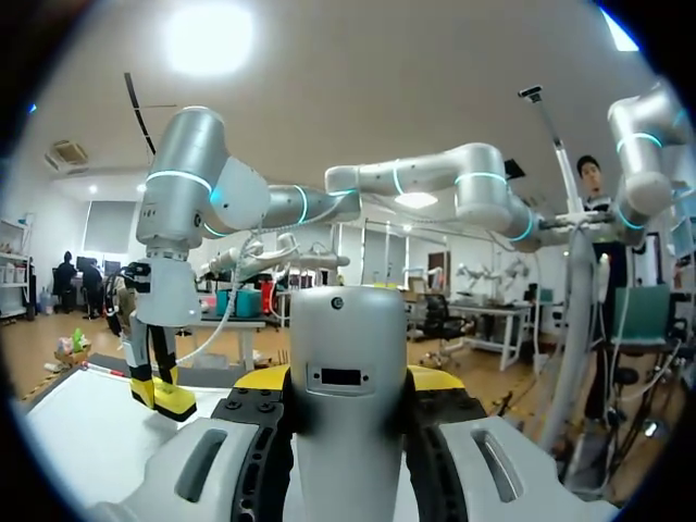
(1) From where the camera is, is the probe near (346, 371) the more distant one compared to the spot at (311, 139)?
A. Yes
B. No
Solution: B. No
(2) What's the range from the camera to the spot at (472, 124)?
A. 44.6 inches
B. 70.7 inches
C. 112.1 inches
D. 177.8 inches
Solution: B. 70.7 inches
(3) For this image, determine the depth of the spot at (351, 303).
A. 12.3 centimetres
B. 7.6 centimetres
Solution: B. 7.6 centimetres
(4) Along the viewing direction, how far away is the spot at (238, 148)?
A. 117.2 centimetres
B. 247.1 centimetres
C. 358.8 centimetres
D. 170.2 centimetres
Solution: B. 247.1 centimetres
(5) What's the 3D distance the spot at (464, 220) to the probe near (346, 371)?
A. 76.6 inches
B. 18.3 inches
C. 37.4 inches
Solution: B. 18.3 inches
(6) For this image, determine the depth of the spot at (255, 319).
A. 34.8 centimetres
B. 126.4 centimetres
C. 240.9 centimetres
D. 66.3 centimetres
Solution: B. 126.4 centimetres
